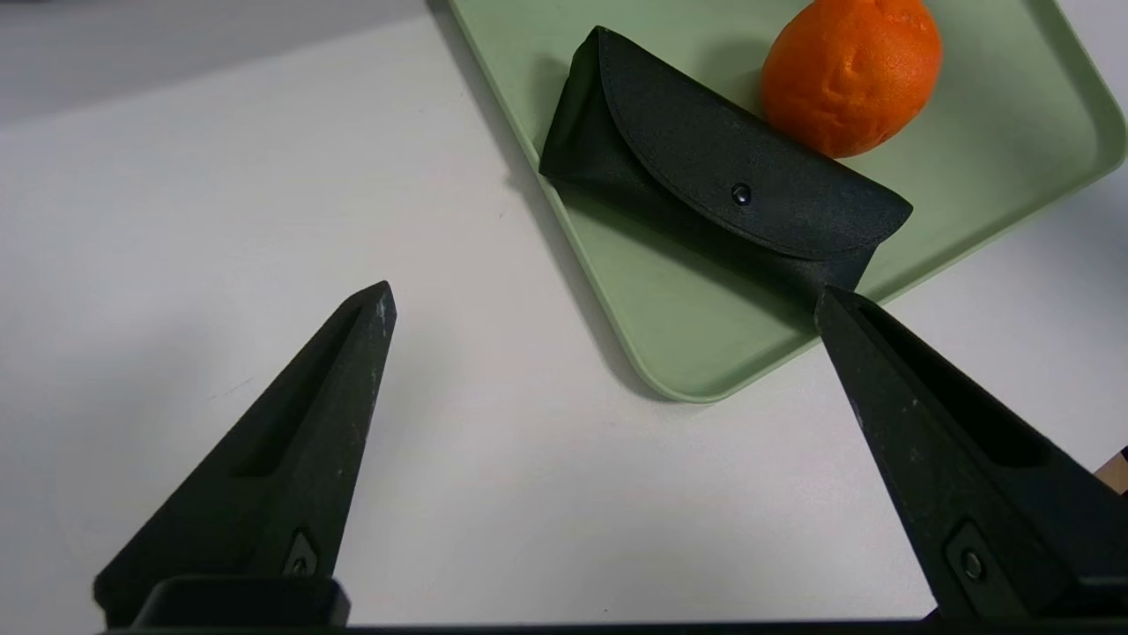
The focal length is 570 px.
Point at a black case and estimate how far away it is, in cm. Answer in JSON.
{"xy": [656, 146], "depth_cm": 23.7}
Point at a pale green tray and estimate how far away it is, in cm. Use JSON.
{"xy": [1012, 139], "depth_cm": 34.7}
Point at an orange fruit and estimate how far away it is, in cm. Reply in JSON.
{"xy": [851, 64], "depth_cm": 24.1}
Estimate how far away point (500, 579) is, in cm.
22.8
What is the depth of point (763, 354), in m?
0.273
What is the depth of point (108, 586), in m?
0.061
